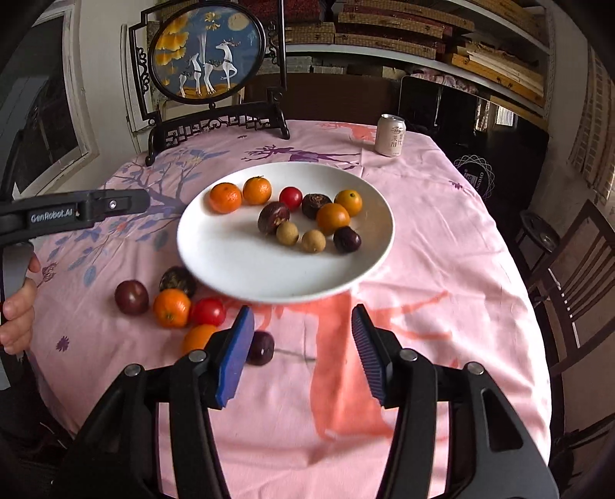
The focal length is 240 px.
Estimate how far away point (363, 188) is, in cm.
31.3
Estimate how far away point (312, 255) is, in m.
0.26
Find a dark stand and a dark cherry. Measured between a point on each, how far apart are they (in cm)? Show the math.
Dark stand: pixel (208, 61), depth ≈ 41.5 cm
Dark cherry: pixel (346, 240), depth ≈ 24.5 cm
Difference in the image plane ≈ 54.9 cm
Depth difference = 41.5 − 24.5 = 17.0 cm
Straight-line distance = √(difference in the image plane² + depth difference²) = √(54.9² + 17.0²) = 57.5 cm
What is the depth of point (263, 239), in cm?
27.6
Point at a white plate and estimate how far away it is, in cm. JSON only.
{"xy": [246, 264], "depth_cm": 24.9}
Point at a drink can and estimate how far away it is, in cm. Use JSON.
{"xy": [391, 135], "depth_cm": 44.4}
